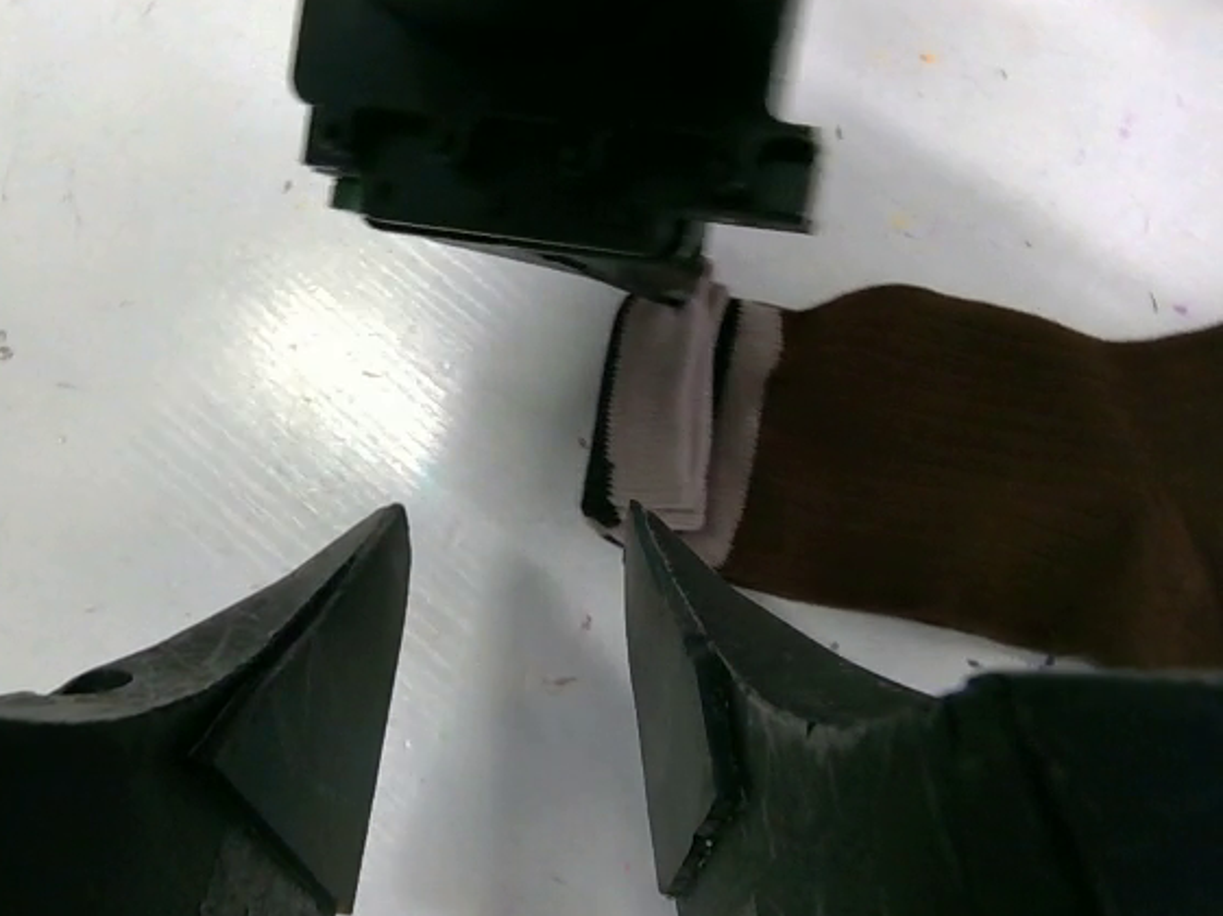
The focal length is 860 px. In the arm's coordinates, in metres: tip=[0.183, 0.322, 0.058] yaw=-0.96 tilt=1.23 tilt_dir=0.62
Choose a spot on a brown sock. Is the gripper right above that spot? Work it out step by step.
Brown sock: pixel (973, 467)
Spot straight below the gripper: (530, 584)
Offset right in the picture ≈ 0.102 m
Offset up in the picture ≈ 0.026 m
Picture right, in the arm's axes = (cos(yaw), sin(yaw)) = (cos(-0.96), sin(-0.96)) = (0.574, -0.819)
Picture up, in the arm's axes = (-sin(yaw), cos(yaw)) = (0.819, 0.574)
Move = offset right · picture right + offset up · picture up = 0.102 · (0.574, -0.819) + 0.026 · (0.819, 0.574) = (0.080, -0.069) m
Target = tip + move = (0.183, 0.322) + (0.080, -0.069) = (0.263, 0.253) m
Distance to move = √(0.080² + (-0.069)²) = 0.106 m
Lined up (within 0.02 m)? 0.106 ≥ 0.02, so no
